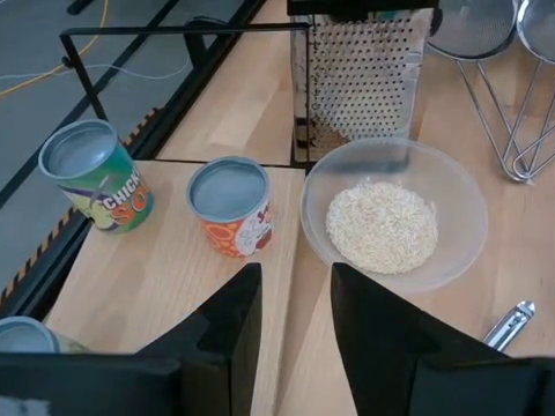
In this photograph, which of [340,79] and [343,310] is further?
[340,79]

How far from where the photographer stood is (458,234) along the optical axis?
33.7 cm

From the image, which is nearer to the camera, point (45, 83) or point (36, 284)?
point (36, 284)

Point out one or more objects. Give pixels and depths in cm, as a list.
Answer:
- box grater (361, 80): 33.1 cm
- shelf (164, 266): 32.1 cm
- bowl (394, 214): 36.7 cm
- cans (231, 207): 28.9 cm

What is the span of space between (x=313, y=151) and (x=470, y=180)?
156 mm

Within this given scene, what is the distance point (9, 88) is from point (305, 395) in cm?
265.4

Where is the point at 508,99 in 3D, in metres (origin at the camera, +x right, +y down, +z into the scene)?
(0.275, -0.129, 0.458)

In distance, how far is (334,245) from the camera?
0.35 metres

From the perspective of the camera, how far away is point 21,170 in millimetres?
1724

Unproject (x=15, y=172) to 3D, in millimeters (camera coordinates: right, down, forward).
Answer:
(-1272, -171, 1744)

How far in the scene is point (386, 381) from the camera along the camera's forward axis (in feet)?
0.23

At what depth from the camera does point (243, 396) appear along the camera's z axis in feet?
0.23

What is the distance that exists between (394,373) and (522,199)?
15.18 inches

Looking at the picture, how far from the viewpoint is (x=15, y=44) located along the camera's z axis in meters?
2.49

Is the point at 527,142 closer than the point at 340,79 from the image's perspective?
No

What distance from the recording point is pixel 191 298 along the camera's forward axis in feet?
0.99

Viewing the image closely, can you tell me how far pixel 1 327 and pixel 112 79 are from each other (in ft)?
7.70

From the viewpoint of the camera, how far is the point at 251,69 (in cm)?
54.1
